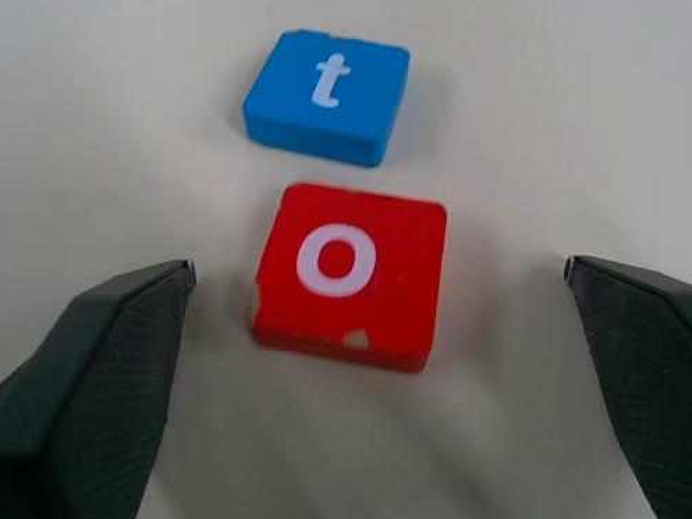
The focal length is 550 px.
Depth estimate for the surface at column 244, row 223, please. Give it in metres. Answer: The depth is 0.12 m.
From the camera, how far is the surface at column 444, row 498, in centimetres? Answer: Around 9 cm.
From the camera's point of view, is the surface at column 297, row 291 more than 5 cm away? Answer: Yes
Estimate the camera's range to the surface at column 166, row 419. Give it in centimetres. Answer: Close to 9 cm.
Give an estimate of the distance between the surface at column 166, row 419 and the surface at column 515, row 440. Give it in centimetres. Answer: It's about 6 cm.
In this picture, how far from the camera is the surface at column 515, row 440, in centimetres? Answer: Its depth is about 10 cm.
